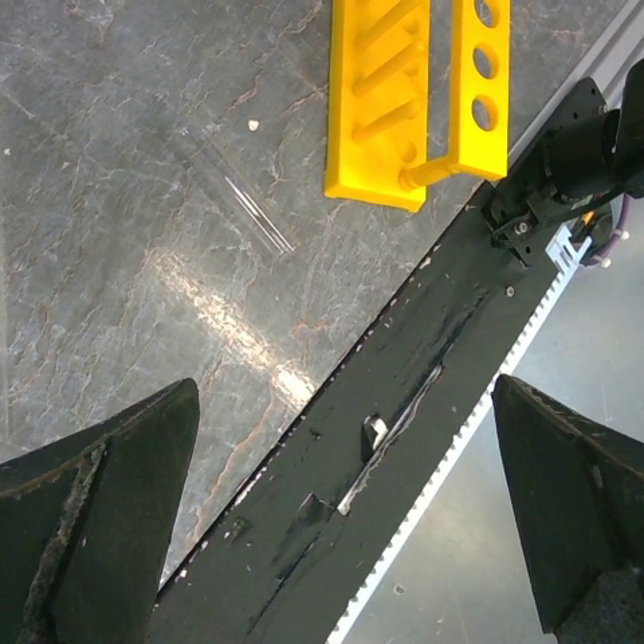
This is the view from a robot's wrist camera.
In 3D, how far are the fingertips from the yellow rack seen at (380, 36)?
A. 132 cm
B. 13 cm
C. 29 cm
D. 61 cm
C
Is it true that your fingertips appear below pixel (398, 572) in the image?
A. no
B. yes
A
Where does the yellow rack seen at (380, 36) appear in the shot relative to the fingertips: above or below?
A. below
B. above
B
